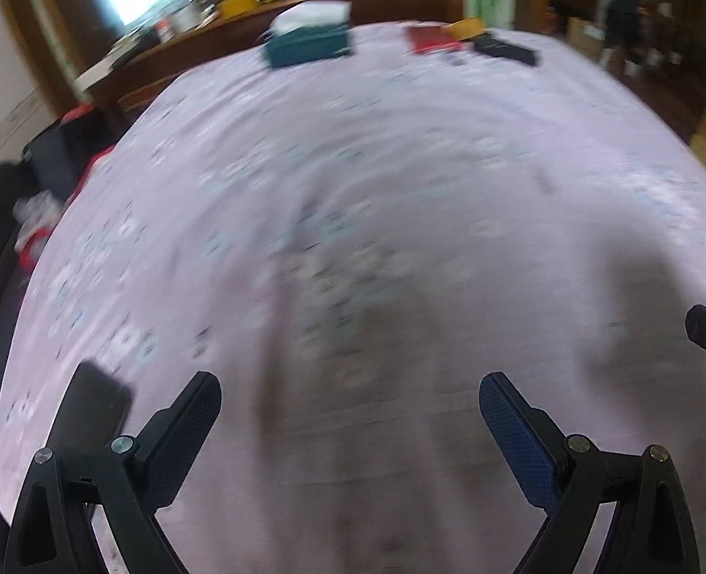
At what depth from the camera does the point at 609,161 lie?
234mm

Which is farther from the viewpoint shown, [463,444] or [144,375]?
[144,375]

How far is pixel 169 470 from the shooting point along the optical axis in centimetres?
6.6

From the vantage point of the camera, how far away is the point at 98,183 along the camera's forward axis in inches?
13.45

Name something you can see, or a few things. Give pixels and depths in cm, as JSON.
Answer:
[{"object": "lilac flowered tablecloth", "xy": [379, 207], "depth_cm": 23.3}, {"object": "teal tissue box", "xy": [308, 38], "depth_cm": 39.6}]

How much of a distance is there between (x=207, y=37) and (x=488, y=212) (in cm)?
89.1

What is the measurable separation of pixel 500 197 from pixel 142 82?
1.11 m

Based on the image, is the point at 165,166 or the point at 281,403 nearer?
the point at 281,403

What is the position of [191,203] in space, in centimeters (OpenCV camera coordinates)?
(-15.3, -7.9, 27.2)

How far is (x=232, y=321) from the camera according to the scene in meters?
0.20

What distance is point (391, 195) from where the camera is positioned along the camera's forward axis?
0.780 feet

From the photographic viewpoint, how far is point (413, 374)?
166mm

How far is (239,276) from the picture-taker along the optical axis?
217 millimetres

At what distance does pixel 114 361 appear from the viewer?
0.19 meters

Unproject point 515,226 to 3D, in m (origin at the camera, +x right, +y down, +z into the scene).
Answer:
(0.116, -0.043, 0.208)

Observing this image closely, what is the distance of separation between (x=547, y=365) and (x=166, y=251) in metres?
0.29

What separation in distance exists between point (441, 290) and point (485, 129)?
0.637 ft

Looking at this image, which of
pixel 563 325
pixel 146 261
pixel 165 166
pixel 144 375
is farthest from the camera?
pixel 165 166
